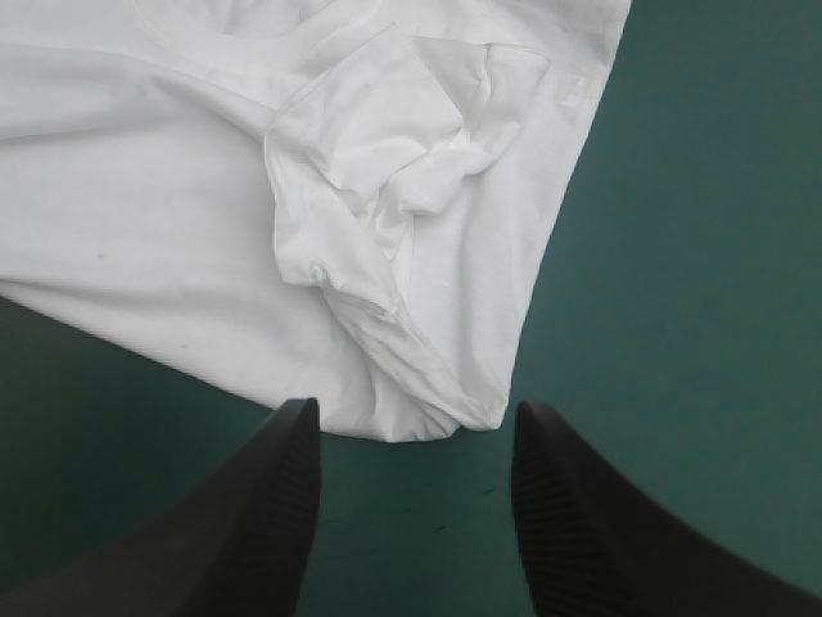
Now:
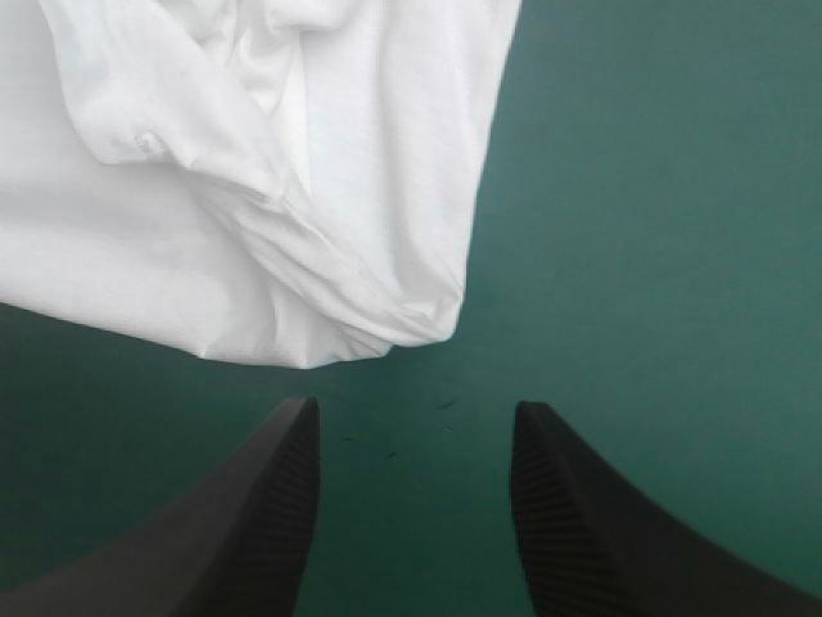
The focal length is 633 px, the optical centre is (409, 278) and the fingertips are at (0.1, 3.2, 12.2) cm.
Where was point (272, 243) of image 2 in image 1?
[383, 343]
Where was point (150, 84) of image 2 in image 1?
[323, 237]
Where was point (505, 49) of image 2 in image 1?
[547, 237]
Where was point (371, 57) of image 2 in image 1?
[457, 234]
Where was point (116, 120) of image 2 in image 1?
[300, 256]
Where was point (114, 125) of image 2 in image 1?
[298, 259]
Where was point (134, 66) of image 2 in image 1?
[315, 225]
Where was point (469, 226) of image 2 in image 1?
[514, 354]
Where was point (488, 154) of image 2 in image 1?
[531, 306]
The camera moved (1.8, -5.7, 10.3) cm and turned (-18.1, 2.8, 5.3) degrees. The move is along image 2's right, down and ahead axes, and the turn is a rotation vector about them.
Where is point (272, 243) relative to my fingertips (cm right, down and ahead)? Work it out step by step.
Match in image 1: (383, 343)
Lens distortion: small
Without the rotation = (383, 343) rotated by (18.1, -2.8, -5.3) degrees = (348, 145)
Shift in y = 145 - 243 = -98 px
Pixels from centre = 145 - 278 = -133 px
Depth = (focal length * move down - pixels from centre * move ahead) / shift = (633 * (-5.7) - (-133) * 10.3) / (-98) = (-3608.1 - (-1369.9)) / (-98) = -2238.2 / (-98) = 22.8 cm
Right of the camera = (x - centre x) * depth / focal length = (272 - 409) * 22.8 / 633 = -4.9 cm
Down from the camera = (y - centre y) * depth / focal length = (243 - 278) * 22.8 / 633 = -1.3 cm
Offset = (right, down, depth) - fingertips = (-4.9, -1.3, 22.8) - (0.1, 3.2, 12.2) = (-5.0, -4.5, 10.6) cm
Would closing now pinch that exact spot? no
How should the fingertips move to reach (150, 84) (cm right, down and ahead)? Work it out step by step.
Match in image 1: (323, 237)
Lens distortion: small
Without the rotation = (323, 237) rotated by (18.1, -2.8, -5.3) degrees = (270, 34)
Shift in x = 270 - 150 = 120 px
Pixels from centre = 270 - 409 = -139 px
Depth = (focal length * move right - pixels from centre * move ahead) / shift = (633 * 1.8 - (-139) * 10.3) / 120 = (1139.4 - (-1431.7)) / 120 = 2571.1 / 120 = 21.4 cm
Right of the camera: about -8.6 cm
Down from the camera: about -6.5 cm
Offset = (right, down, depth) - fingertips = (-8.6, -6.5, 21.4) - (0.1, 3.2, 12.2) = (-8.7, -9.7, 9.2) cm
Would closing now pinch that exact spot? no
